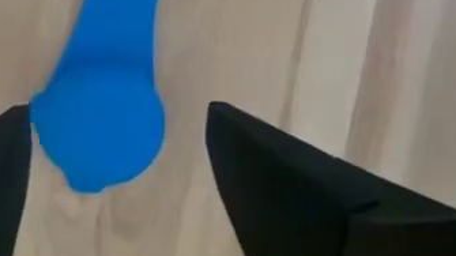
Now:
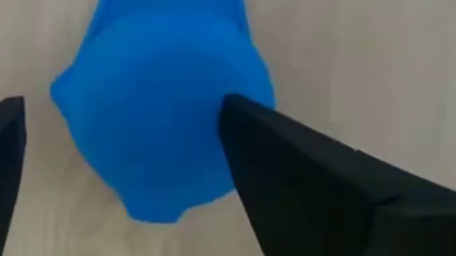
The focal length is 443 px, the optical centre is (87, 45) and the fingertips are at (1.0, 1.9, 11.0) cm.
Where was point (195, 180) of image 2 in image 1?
[117, 167]
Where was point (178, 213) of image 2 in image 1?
[102, 186]
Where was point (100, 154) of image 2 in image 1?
[58, 149]
